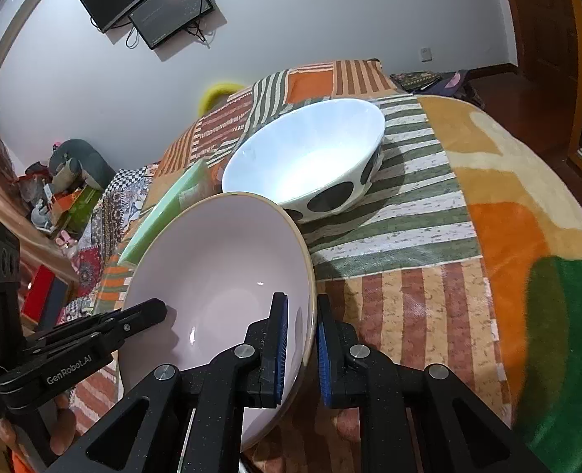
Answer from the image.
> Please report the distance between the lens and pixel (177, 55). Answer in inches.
Roughly 40.6 inches from the viewpoint.
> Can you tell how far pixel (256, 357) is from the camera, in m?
Looks like 0.075 metres.
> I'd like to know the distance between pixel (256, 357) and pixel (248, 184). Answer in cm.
I get 17.8 centimetres.
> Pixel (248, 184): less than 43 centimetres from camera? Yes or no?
Yes
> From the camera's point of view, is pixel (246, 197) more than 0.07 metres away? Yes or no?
Yes
